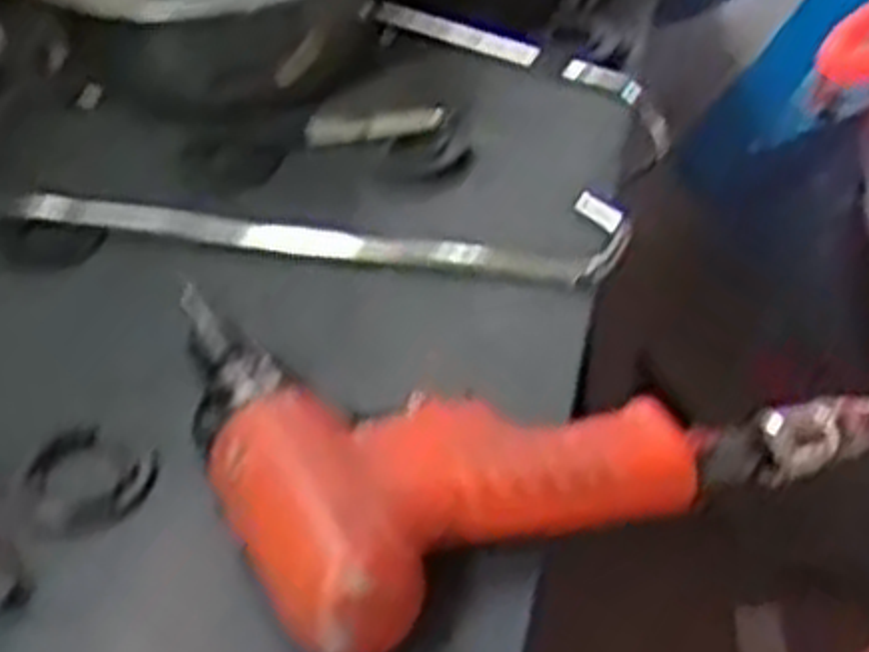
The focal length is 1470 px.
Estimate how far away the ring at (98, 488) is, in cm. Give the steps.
Endpoints: (21, 479), (156, 479)
Real span ≈ 4.5 cm
Span in pixels = 156 - 21 = 135 px
Depth = focal length · real span / span in pixels = 1470 · 4.5 / 135 = 49.0 cm
